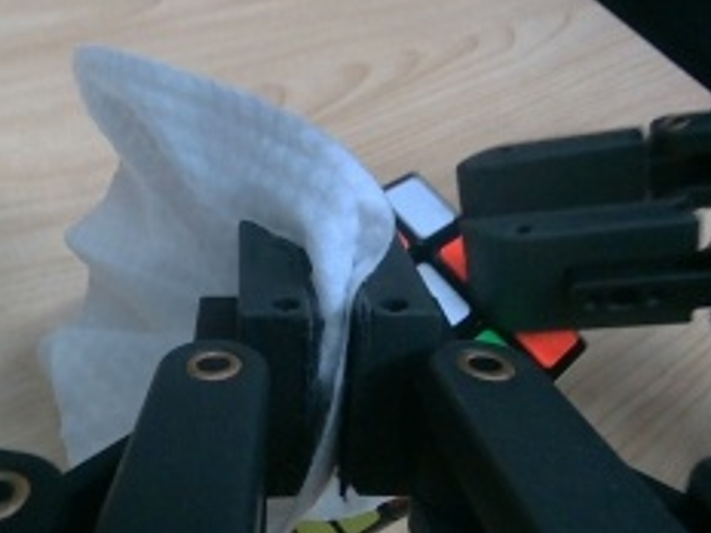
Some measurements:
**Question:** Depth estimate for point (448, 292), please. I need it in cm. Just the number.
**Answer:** 14.6

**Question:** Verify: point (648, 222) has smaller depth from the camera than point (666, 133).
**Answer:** yes

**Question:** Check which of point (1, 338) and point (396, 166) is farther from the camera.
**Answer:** point (396, 166)

